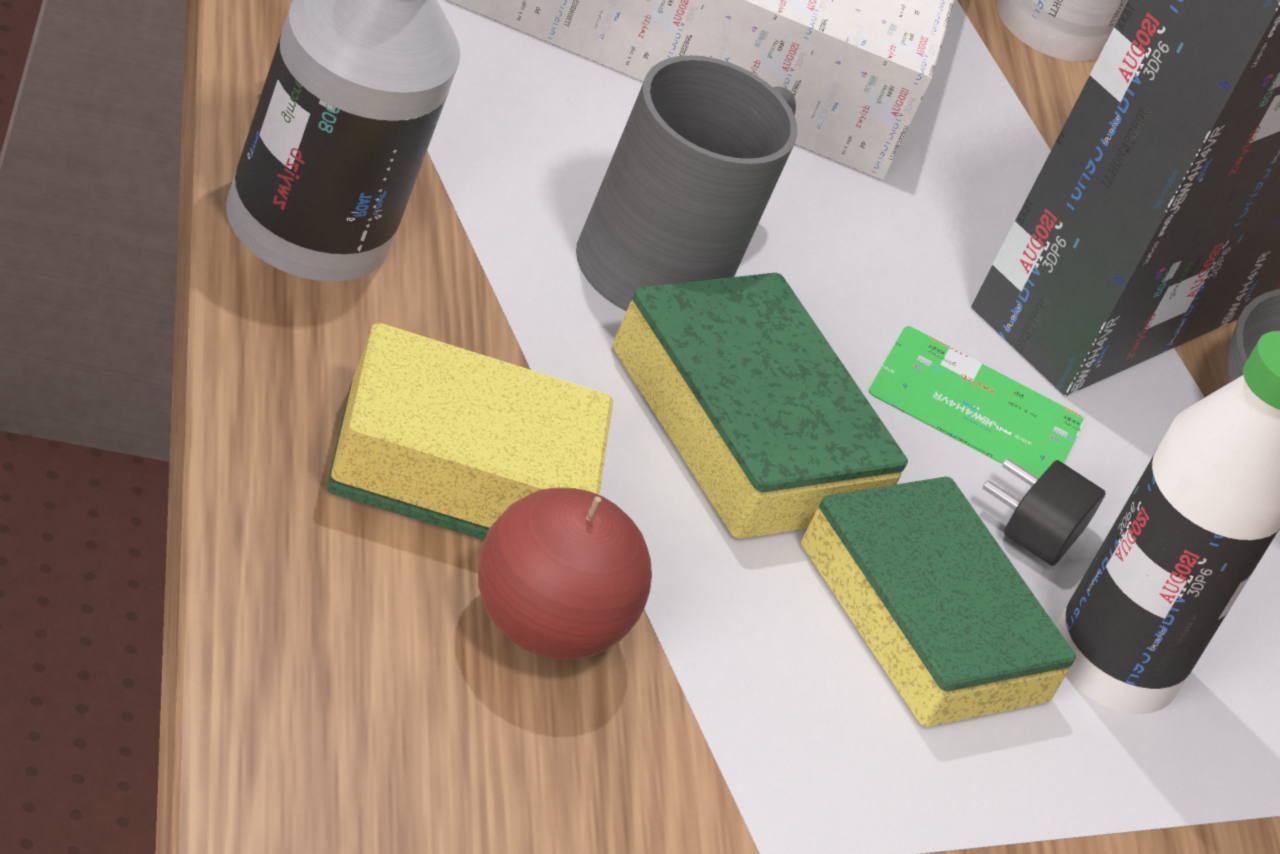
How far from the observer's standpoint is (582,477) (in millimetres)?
1413

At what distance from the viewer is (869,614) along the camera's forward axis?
1.45 meters

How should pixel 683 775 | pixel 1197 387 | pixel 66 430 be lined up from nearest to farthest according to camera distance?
pixel 683 775 < pixel 1197 387 < pixel 66 430

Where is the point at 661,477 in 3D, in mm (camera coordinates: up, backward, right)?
(-20, -1484, 8)

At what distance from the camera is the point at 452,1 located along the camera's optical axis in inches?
65.48

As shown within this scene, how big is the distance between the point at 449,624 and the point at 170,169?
930mm

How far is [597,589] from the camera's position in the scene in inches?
53.34

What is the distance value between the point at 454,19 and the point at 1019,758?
44.0 cm

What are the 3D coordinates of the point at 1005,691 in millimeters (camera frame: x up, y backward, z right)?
(-101, -1436, 139)

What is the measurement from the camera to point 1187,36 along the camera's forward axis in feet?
4.92

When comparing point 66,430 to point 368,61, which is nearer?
point 368,61

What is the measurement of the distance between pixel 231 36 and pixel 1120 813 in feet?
1.65

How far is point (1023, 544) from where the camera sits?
4.975 feet

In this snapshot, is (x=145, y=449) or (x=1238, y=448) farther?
(x=145, y=449)

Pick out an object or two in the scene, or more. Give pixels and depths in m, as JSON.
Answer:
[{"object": "card", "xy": [975, 403], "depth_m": 1.579}, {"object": "mug", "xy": [683, 186], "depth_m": 1.505}]

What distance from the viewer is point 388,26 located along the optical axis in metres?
1.44

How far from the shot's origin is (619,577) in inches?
53.53

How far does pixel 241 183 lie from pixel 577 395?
0.548ft
